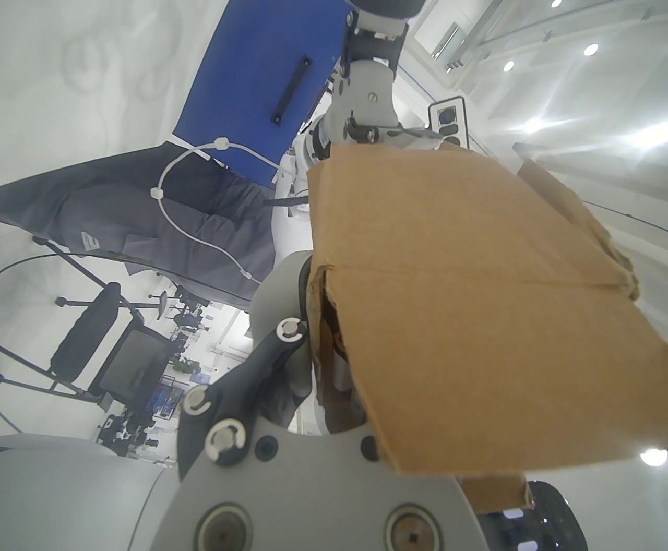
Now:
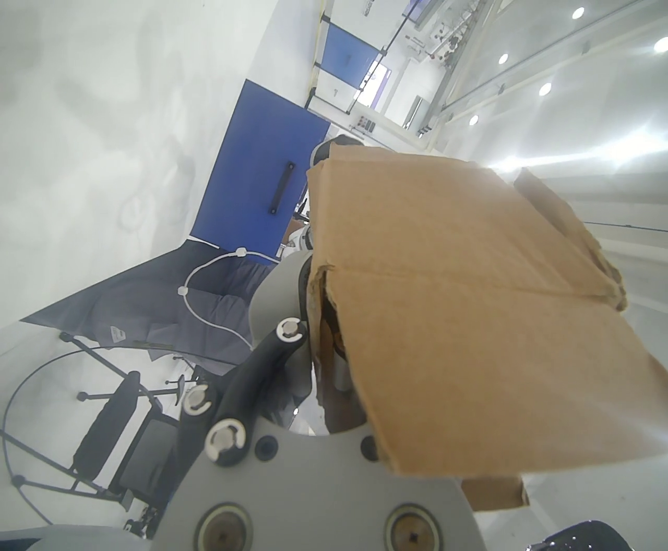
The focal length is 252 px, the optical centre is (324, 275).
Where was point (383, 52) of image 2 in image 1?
out of view
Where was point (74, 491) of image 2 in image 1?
[53, 391]
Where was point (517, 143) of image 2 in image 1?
[548, 102]
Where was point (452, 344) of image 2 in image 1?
moved
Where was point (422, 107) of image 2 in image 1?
[457, 38]
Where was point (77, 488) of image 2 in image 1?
[56, 389]
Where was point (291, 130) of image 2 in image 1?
[312, 15]
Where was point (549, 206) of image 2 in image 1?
moved
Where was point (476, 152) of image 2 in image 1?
[503, 102]
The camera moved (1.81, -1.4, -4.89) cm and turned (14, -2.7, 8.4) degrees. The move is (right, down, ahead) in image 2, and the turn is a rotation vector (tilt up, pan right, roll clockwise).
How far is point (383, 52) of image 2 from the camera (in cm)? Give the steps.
Match in image 1: out of view, so can't triangulate
Depth: about 396.2 cm
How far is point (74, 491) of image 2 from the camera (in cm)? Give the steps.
Match in image 1: (53, 391)
Lens distortion: too large to triangulate
Depth: about 96.5 cm
